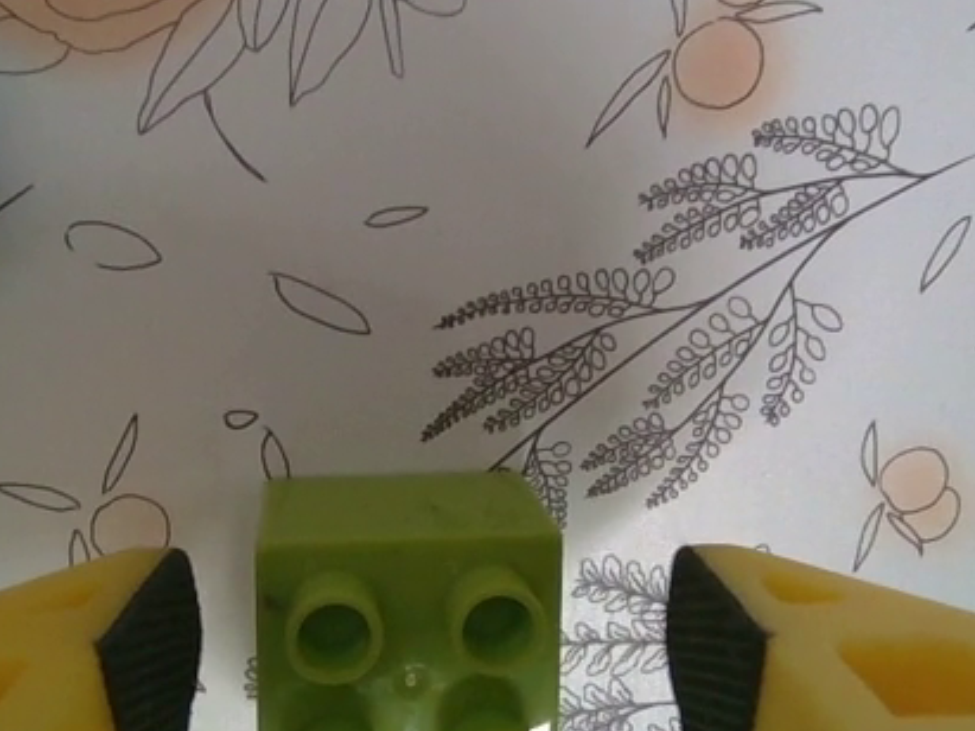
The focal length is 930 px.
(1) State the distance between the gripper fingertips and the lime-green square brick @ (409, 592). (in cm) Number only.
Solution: 0.2
